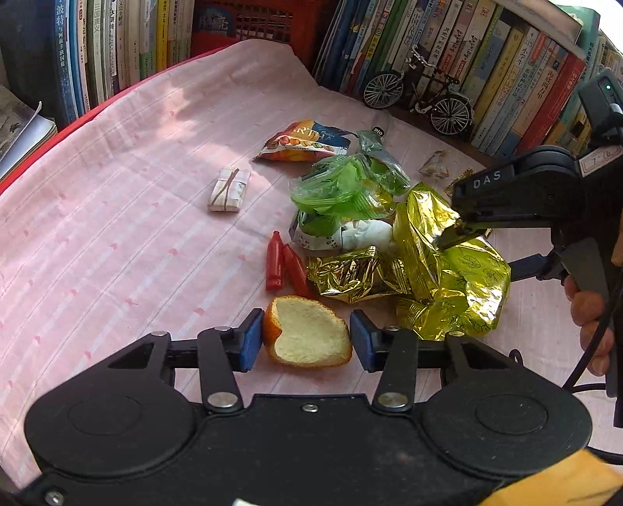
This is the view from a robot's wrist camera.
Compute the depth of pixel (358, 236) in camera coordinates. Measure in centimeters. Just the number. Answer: 19.4
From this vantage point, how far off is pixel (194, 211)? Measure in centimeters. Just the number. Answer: 21.6
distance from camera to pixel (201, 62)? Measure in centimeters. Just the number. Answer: 28.5
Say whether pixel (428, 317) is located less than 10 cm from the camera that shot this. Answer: no
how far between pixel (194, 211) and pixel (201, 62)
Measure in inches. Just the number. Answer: 8.3
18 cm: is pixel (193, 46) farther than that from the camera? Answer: yes
